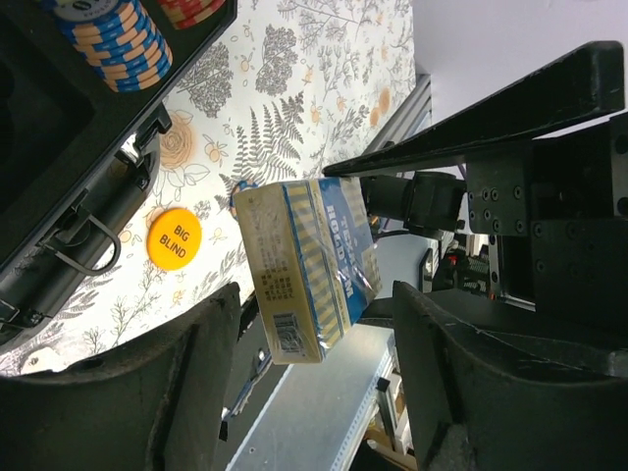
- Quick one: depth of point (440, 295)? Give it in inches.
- It's roughly 7.5 in from the lens.
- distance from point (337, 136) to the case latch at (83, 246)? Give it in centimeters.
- Close to 33.2 cm.
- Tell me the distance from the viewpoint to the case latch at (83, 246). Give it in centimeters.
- About 21.6 cm from the camera.
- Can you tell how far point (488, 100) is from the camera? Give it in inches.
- Around 5.6 in.
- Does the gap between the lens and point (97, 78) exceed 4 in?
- Yes
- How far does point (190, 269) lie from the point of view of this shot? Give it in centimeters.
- 31.8 cm from the camera.
